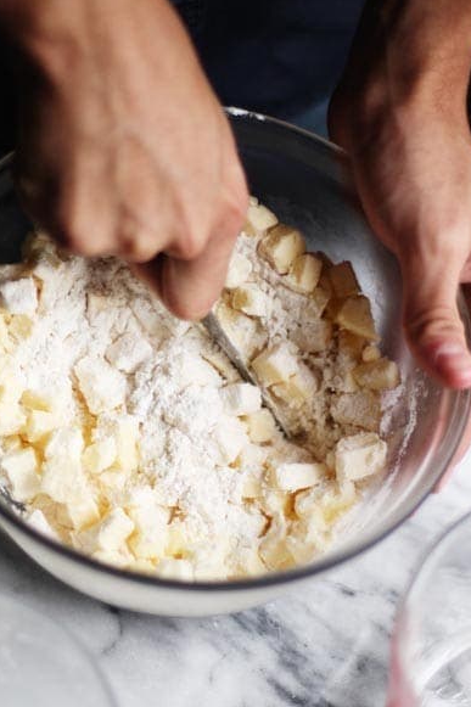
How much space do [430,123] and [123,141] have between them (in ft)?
0.98

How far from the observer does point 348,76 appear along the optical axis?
3.51 ft

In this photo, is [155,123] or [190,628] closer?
[155,123]

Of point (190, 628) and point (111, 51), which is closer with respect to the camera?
point (111, 51)

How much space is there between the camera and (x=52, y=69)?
76 cm

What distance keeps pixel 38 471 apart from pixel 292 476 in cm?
17

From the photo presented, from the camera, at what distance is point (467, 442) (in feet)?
3.10

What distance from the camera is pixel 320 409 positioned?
961 millimetres

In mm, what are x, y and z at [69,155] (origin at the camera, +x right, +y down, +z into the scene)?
(-96, -114, 773)

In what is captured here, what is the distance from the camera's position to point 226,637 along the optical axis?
93cm

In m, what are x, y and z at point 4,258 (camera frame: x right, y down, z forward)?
(-0.17, -0.07, 0.98)

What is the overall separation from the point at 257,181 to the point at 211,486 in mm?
266

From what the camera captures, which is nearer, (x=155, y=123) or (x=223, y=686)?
(x=155, y=123)

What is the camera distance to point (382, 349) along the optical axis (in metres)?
1.01

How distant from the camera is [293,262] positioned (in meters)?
0.98

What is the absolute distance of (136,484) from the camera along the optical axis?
35.7 inches

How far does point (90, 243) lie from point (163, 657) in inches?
12.0

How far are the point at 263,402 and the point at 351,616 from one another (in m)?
0.17

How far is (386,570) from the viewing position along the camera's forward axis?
985mm

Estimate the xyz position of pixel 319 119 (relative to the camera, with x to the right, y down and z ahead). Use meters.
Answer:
(0.09, -0.24, 1.38)

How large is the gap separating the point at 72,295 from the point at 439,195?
27 cm
